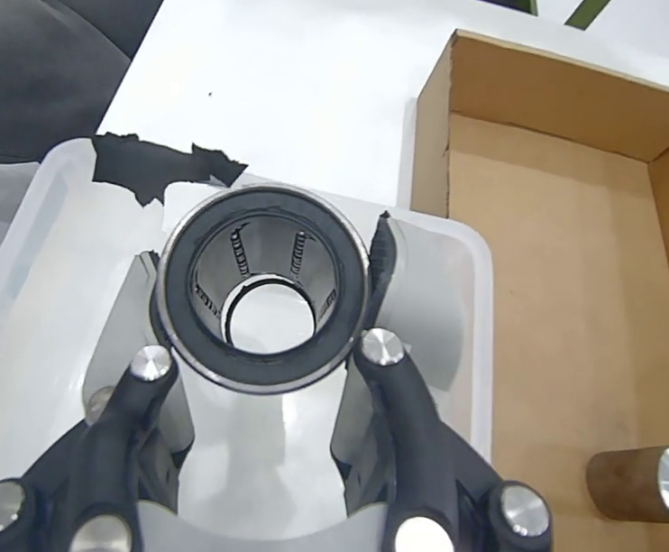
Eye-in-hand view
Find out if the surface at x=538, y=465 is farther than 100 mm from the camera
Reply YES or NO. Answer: YES
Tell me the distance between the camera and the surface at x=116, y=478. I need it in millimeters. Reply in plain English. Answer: Close to 65 mm.
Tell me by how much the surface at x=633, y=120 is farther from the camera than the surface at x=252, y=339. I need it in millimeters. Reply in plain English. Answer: That's about 87 mm.
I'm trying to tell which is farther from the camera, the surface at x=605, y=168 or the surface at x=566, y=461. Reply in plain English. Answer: The surface at x=605, y=168.
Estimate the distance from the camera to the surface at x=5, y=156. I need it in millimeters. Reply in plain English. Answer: Maybe 408 mm.
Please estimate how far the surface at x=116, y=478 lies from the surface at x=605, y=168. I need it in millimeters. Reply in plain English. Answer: Estimated: 413 mm.
